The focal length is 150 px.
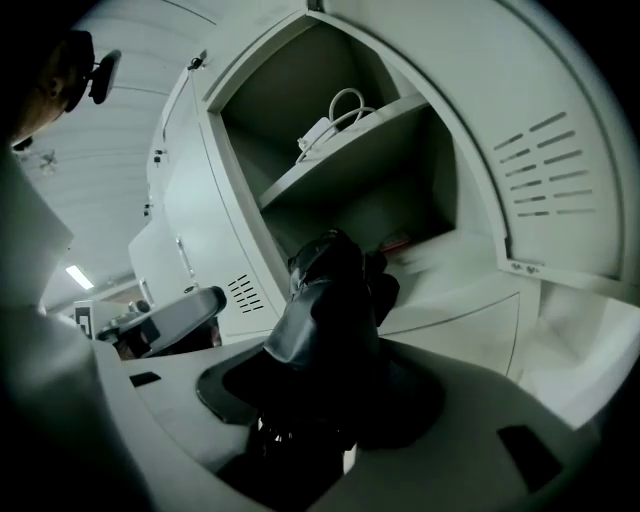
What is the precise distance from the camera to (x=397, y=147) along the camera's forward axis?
24.2 centimetres

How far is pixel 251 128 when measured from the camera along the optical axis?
292 mm

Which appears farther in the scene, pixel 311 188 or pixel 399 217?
pixel 399 217

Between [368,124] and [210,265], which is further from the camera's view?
[210,265]

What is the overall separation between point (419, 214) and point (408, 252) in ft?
0.707

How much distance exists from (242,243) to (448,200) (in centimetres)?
41.0

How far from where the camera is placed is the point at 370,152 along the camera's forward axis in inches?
8.73

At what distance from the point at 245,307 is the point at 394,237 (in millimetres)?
442

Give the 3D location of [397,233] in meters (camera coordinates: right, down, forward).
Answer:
(0.252, -0.081, 0.460)

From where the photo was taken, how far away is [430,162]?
0.835 feet

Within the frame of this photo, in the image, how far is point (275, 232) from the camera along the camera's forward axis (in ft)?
0.892

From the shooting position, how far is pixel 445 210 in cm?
30.0

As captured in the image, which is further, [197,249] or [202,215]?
[197,249]

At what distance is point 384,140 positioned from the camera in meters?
0.194

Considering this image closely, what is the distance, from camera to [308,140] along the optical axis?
0.587 ft

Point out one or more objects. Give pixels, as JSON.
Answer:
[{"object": "open grey metal locker", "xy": [470, 290]}]

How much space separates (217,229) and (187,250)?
16.1 cm

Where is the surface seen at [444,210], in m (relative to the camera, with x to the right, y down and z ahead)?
(0.308, -0.118, 0.304)
